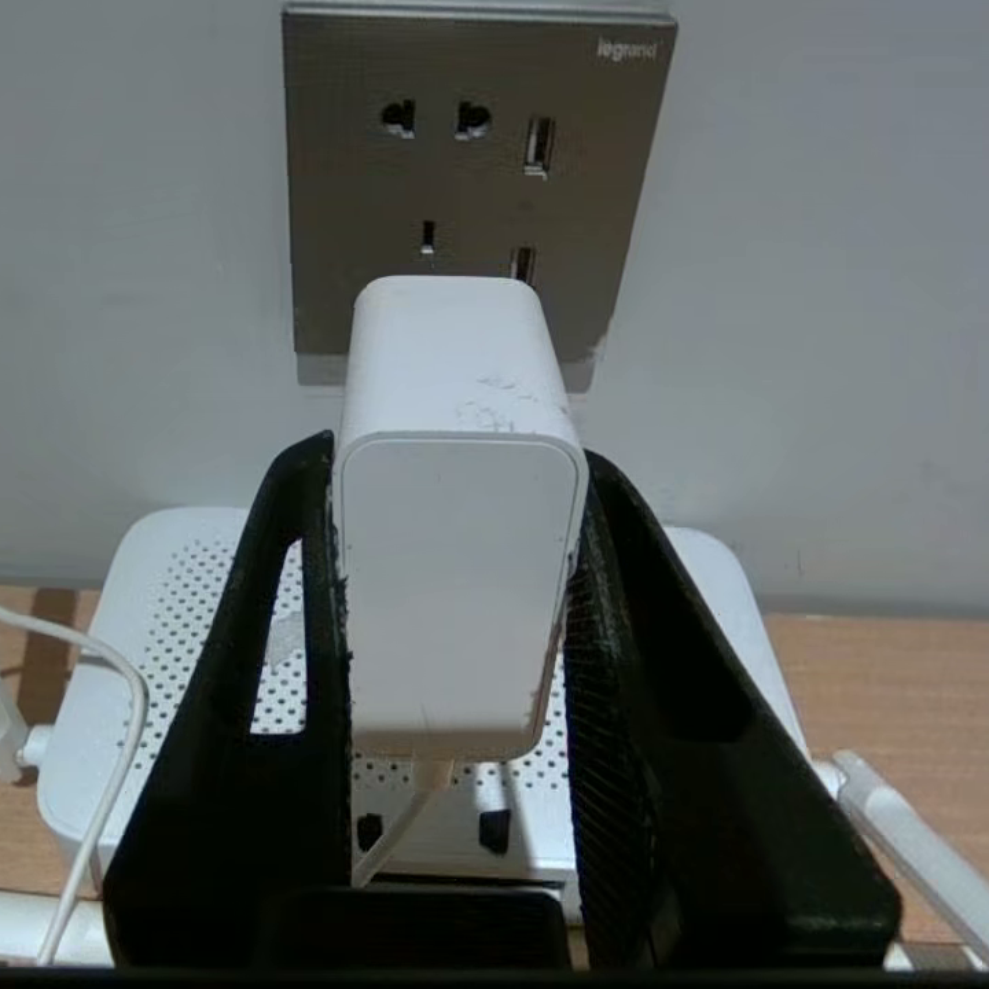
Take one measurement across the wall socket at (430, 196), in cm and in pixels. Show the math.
Real size ≈ 8.4 cm
Endpoints: (291, 196), (638, 197)
Apparent size = √((638 - 291)² + (197 - 196)²) = 347 px
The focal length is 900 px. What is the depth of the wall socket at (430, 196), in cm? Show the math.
Depth = focal length × real size / apparent size = 900 × 8.4 / 347 = 21.8 cm
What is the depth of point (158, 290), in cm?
24.5
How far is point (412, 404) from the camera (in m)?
0.103
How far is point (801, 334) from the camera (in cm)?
24.6
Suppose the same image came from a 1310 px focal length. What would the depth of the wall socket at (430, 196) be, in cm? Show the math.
Depth = focal length × real size / apparent size = 1310 × 8.4 / 347 = 31.7 cm
